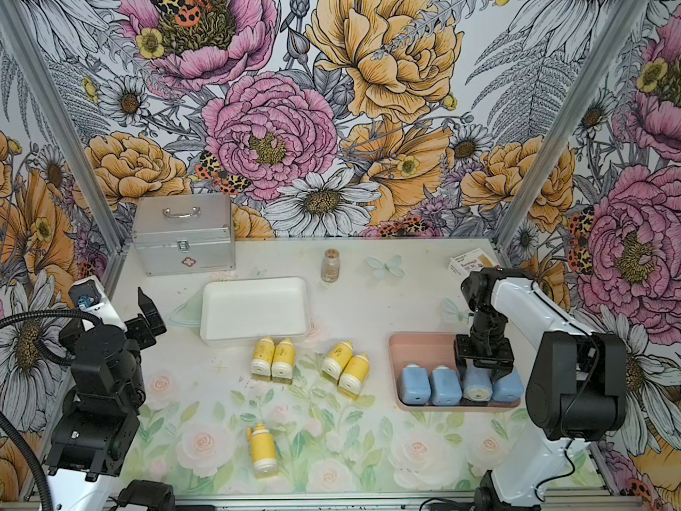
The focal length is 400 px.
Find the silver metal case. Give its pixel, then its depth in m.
(171, 234), 1.058 m
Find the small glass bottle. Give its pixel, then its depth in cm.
(330, 265), 111.1 cm
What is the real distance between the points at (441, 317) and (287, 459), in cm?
54.1
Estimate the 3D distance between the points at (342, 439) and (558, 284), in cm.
67.5
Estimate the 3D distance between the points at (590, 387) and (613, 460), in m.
0.51
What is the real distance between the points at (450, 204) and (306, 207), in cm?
42.2
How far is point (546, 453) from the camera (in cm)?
55.4
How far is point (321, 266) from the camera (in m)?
1.12
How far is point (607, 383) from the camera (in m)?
0.50
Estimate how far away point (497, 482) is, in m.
0.66
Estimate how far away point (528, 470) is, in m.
0.59
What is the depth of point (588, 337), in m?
0.52
